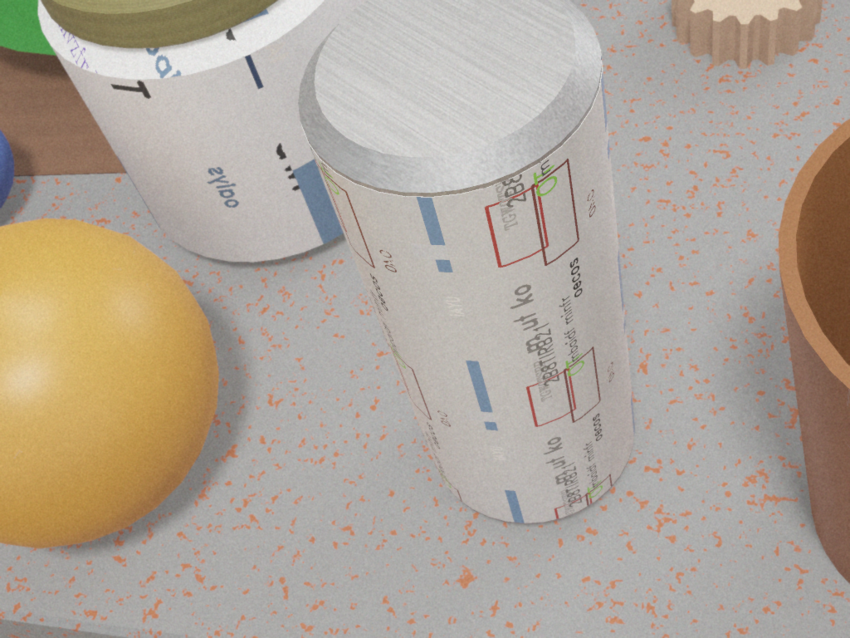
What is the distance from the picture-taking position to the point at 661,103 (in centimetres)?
36.4

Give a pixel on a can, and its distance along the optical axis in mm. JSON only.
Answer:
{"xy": [485, 237], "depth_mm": 196}

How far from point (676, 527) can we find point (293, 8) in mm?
159

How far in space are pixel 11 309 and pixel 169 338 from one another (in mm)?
36

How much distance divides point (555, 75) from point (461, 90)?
0.051ft

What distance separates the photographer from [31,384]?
0.258 m

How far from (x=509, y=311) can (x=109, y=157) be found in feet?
0.744

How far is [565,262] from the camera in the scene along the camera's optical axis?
8.29 inches

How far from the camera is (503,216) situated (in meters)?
0.193

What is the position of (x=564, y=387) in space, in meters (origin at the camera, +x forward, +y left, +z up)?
(0.241, -0.029, -0.014)

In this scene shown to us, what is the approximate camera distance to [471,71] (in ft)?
0.640

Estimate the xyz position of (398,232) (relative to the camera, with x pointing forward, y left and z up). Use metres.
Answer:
(0.198, 0.005, 0.015)

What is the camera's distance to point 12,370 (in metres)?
0.258

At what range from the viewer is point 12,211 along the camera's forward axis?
39.2cm

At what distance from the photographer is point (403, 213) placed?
193 mm

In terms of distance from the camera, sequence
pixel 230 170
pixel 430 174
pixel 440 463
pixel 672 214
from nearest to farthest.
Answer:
pixel 430 174 < pixel 440 463 < pixel 230 170 < pixel 672 214

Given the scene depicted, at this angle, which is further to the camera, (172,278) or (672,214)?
(672,214)

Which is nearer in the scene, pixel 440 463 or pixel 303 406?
pixel 440 463
